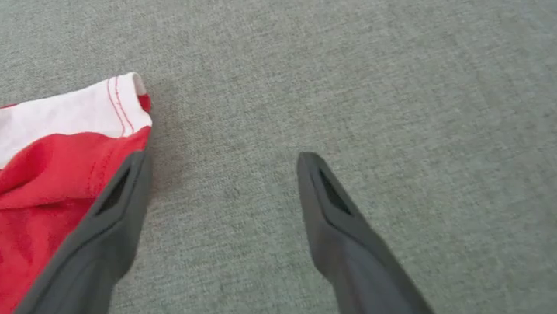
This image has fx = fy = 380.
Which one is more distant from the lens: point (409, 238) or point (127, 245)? point (409, 238)
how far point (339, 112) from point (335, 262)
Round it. approx. 0.10 m
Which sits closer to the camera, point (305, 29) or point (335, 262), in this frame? point (335, 262)
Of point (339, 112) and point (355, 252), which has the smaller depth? point (355, 252)
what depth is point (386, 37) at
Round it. approx. 0.19 m
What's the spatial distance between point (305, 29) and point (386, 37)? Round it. approx. 0.04 m
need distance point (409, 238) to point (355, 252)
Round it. approx. 0.09 m
